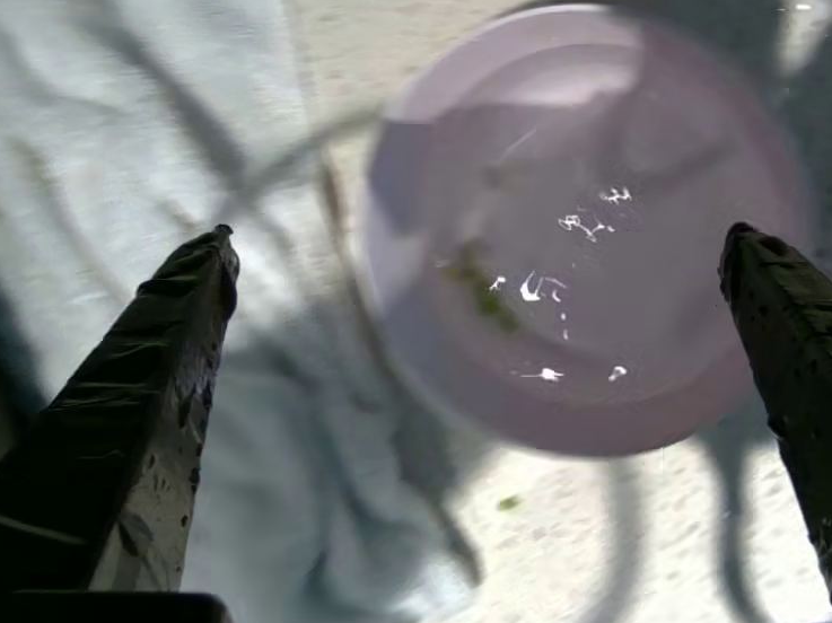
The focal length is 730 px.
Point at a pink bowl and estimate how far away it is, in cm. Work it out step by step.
Pixel: (586, 146)
Endpoints: (501, 433), (653, 22)
Apparent span = sqrt((653 - 501)^2 + (433 - 22)^2) = 438 px
Physical span: about 14.1 cm
Depth = focal length * physical span / apparent span = 730 * 14.1 / 438 = 23.5 cm
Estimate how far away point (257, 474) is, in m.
0.27
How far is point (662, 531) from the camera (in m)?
0.25
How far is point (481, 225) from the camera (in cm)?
24.3
